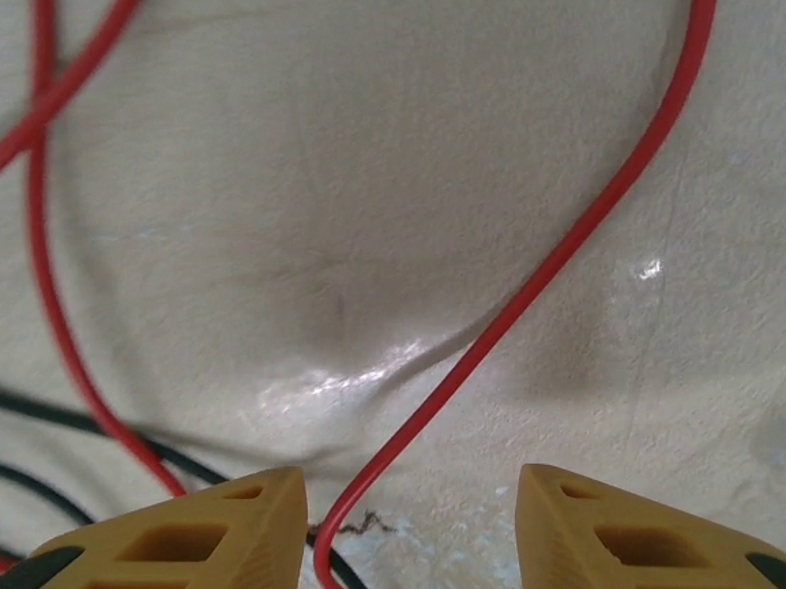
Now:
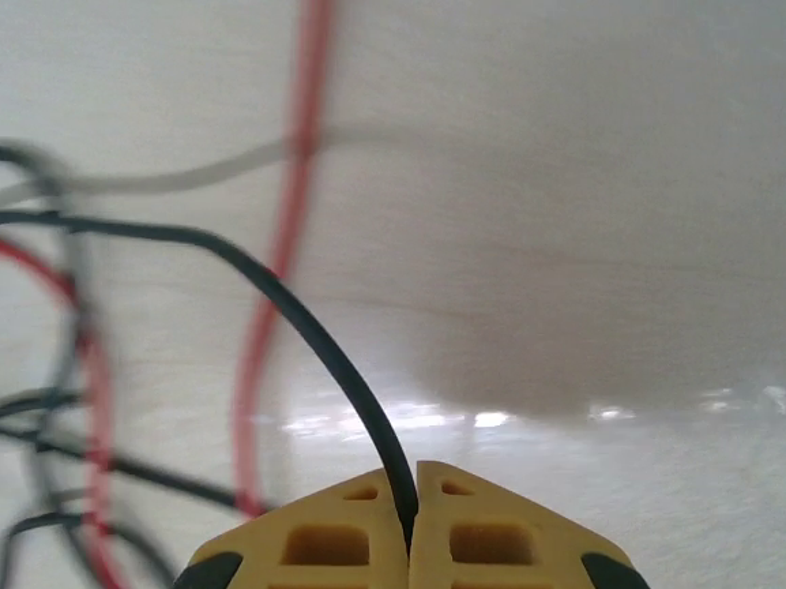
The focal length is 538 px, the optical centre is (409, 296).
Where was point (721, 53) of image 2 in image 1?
out of view
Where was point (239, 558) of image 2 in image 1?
on the gripper
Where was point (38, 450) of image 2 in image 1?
out of view
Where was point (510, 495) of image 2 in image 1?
on the gripper
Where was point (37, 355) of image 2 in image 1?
out of view
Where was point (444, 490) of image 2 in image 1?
on the gripper
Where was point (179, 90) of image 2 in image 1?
out of view
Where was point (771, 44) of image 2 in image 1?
out of view
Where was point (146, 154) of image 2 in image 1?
out of view
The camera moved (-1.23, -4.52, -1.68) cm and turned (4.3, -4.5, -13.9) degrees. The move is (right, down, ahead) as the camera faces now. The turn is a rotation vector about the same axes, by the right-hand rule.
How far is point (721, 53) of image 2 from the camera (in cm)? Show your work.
Match in image 1: out of view, so can't triangulate
Depth by eye ≈ 8.1 cm
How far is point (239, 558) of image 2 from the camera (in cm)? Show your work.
Match in image 1: it moves with the camera, so can't triangulate
Depth by eye ≈ 6.3 cm
